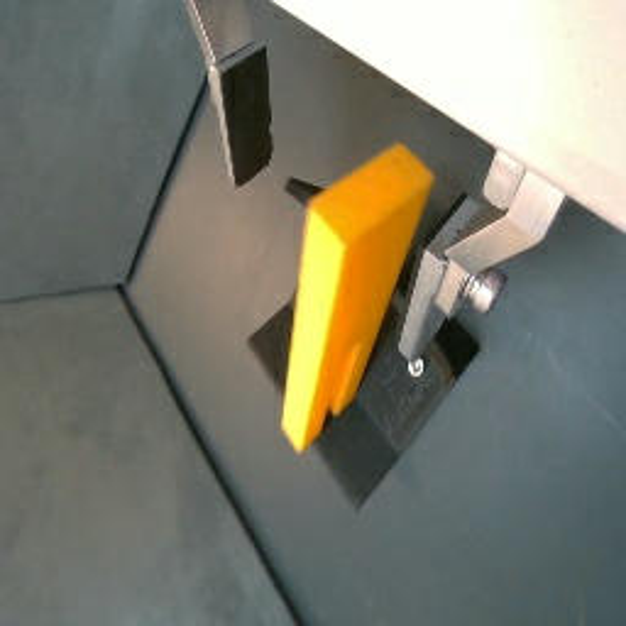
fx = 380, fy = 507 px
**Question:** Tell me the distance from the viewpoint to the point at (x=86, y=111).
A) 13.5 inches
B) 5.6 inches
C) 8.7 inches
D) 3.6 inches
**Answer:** A

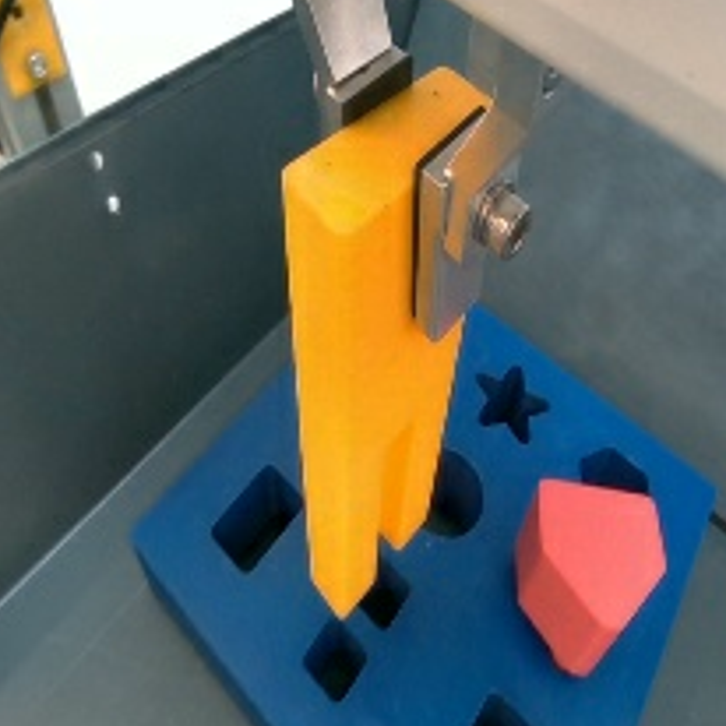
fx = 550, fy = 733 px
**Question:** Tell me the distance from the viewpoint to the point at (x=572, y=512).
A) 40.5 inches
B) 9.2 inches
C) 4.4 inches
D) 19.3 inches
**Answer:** B

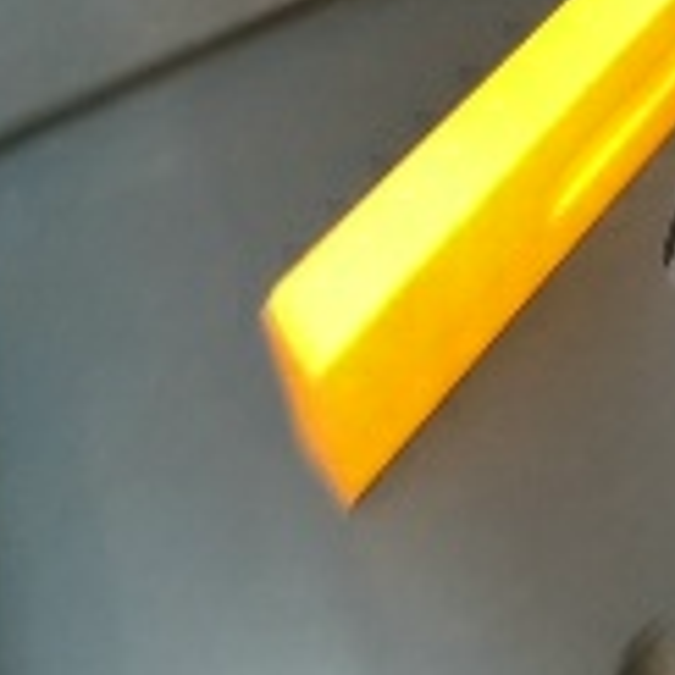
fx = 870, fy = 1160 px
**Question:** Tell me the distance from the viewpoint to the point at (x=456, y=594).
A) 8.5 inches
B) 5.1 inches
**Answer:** A

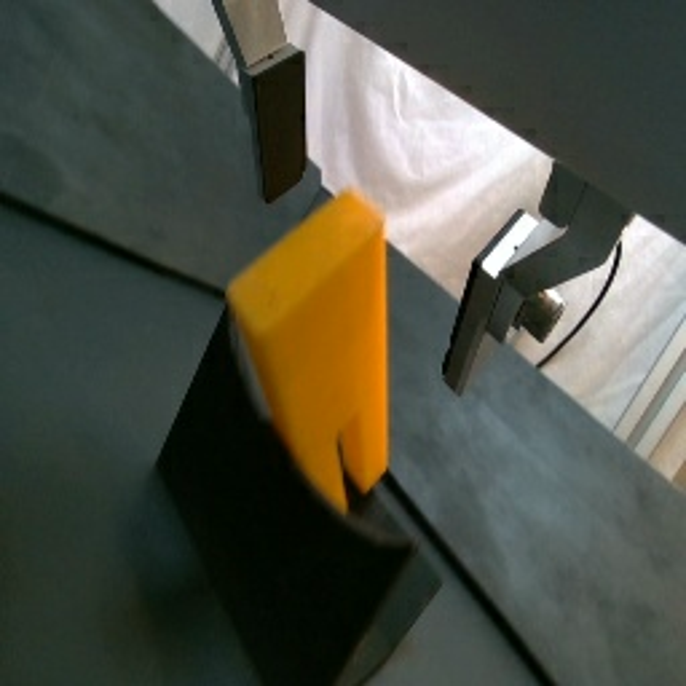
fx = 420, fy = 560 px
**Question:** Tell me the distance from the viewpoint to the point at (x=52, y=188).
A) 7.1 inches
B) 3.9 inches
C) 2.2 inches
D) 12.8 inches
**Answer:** D

